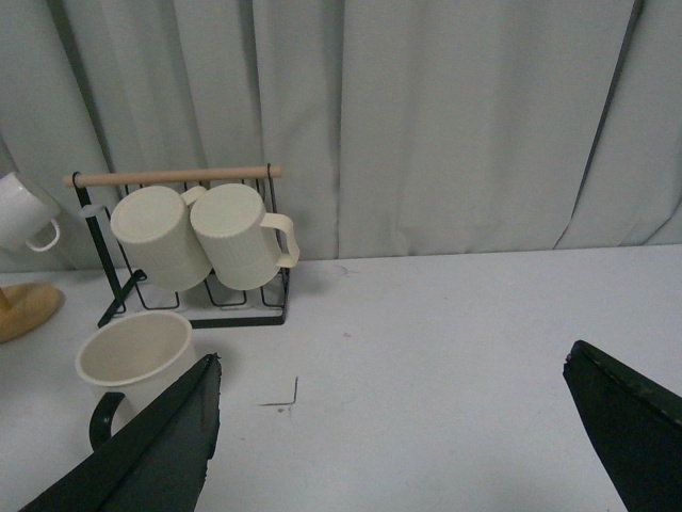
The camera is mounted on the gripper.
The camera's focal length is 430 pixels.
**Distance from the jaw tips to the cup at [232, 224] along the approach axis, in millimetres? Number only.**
302

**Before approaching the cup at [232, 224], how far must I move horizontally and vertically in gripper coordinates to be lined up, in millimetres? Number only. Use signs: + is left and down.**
116, 108

